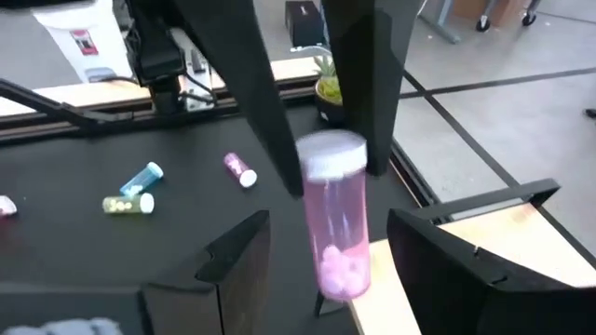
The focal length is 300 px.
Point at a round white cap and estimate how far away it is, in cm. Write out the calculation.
Location: (331, 149)
Endpoints: (299, 157), (366, 152)
Size in the image = sqrt((366 - 299)**2 + (157 - 152)**2) = 67 px
Actual size ~ 2.2 cm
Depth = focal length * actual size / size in the image = 300 * 2.2 / 67 = 9.9 cm
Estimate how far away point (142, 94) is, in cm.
61.2
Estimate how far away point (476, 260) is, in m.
0.067
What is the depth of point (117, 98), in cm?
60.7
